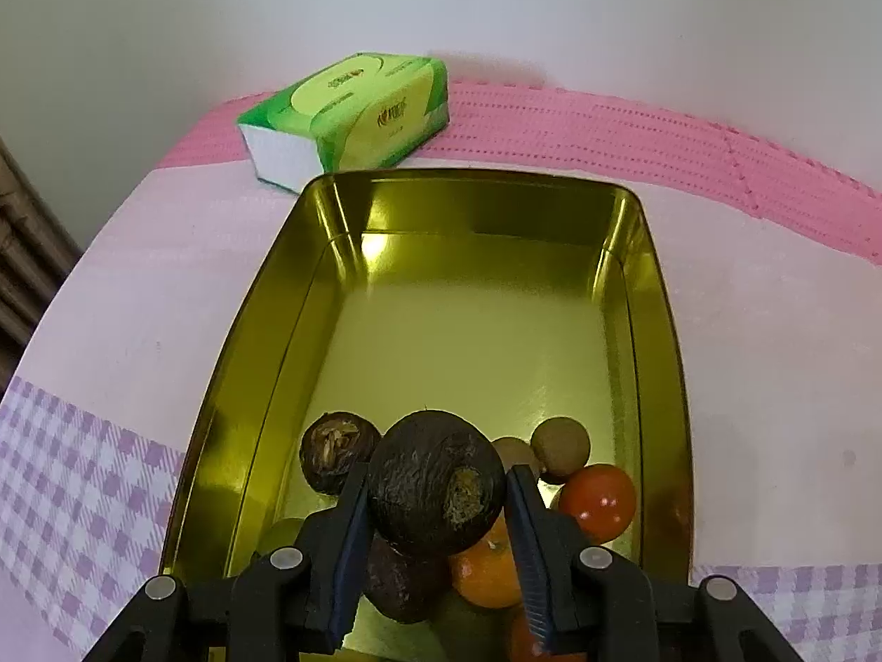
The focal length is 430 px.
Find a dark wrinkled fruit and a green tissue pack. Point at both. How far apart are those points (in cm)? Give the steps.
Dark wrinkled fruit: at (435, 476), depth ≈ 10.2 cm
Green tissue pack: at (365, 111), depth ≈ 23.9 cm
Difference across the image ≈ 19.4 cm
Depth difference = 23.9 - 10.2 = 13.7 cm
Straight-line distance = sqrt(difference across the image^2 + depth difference^2) = sqrt(19.4^2 + 13.7^2) = 23.7 cm
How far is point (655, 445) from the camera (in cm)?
15.8
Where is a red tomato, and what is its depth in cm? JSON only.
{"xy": [598, 495], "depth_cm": 14.2}
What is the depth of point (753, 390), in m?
0.184
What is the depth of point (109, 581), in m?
0.153
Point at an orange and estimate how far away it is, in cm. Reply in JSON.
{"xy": [485, 577], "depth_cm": 12.9}
